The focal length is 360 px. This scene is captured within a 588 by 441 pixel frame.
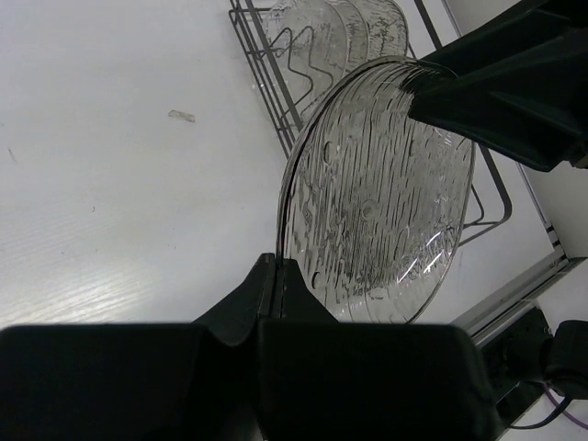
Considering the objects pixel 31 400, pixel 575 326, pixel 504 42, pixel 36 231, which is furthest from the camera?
pixel 575 326

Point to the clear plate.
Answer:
(386,192)

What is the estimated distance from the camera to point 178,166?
16.25 inches

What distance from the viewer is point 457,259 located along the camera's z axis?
55.2cm

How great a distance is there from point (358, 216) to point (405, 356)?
0.167 meters

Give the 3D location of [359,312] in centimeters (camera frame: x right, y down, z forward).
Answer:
(3.9, 5.2, 21.2)

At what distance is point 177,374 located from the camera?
0.034 meters

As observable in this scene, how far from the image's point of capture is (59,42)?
39.0 cm

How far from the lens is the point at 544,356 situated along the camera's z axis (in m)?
0.482

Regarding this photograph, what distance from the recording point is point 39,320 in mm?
331

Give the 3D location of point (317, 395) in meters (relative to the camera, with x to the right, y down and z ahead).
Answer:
(0.002, 0.014, 0.030)

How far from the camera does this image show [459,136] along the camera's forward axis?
22.7 centimetres

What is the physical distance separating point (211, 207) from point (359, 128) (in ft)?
0.899

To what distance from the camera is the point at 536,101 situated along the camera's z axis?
0.171 meters

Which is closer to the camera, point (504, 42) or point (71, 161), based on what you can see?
point (504, 42)

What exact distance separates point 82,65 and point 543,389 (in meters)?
0.773

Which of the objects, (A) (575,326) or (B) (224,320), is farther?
(A) (575,326)

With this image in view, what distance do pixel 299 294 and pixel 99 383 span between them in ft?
0.238
